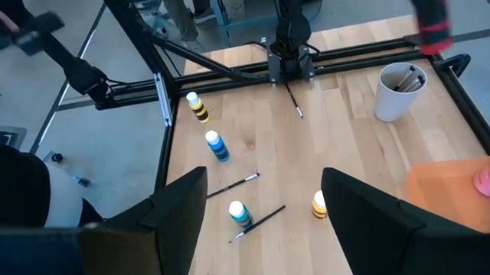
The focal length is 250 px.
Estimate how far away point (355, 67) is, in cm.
69.0
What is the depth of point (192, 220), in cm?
8.5
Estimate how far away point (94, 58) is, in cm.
254.6
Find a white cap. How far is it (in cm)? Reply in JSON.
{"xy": [191, 96], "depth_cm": 63.4}
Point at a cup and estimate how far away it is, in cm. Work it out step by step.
Pixel: (393, 101)
Edges: (379, 77), (411, 102)
Apparent size = √((411 - 379)² + (102 - 77)²) = 41 px
True size ≈ 8.2 cm
Distance = focal length × true size / apparent size = 250 × 8.2 / 41 = 50.0 cm
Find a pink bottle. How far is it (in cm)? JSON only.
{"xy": [482, 178], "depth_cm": 45.6}
